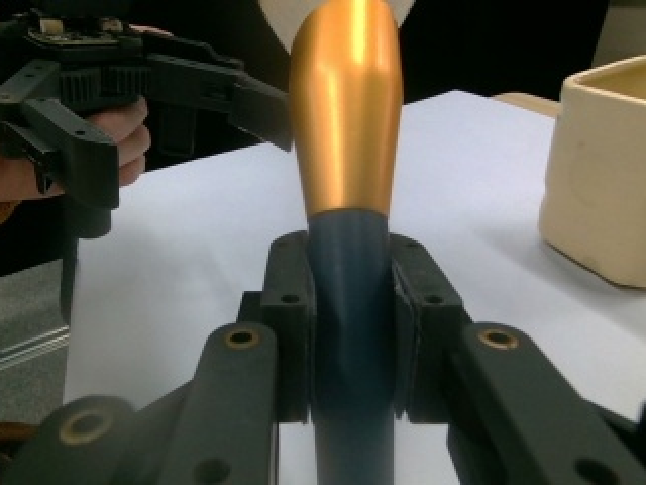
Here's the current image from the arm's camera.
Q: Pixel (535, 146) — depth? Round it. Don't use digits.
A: Forty-four centimetres.
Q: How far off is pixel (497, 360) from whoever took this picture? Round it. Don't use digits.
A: Six centimetres.
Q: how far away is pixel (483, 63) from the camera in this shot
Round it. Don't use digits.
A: One hundred three centimetres.
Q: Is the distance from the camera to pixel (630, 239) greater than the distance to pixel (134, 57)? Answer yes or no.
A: Yes.
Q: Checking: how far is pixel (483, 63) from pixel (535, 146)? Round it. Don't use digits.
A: Seventy centimetres.
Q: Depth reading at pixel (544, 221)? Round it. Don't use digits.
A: Thirty centimetres.
